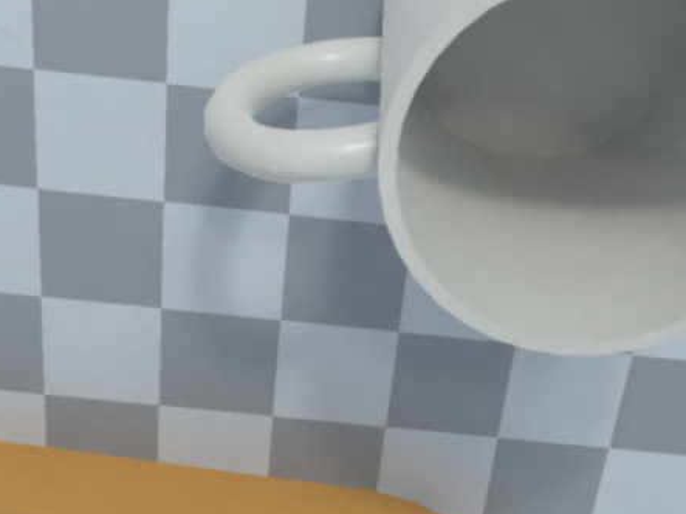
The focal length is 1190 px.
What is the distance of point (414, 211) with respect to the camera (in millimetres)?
230

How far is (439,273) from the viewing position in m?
0.22

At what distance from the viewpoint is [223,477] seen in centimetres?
35.4

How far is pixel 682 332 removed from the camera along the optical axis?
22.2 cm

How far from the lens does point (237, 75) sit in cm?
25.4

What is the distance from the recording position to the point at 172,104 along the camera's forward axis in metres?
0.30

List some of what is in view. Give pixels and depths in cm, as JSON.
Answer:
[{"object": "mug", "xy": [559, 118], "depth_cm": 29.4}]

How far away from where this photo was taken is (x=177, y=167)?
1.013ft
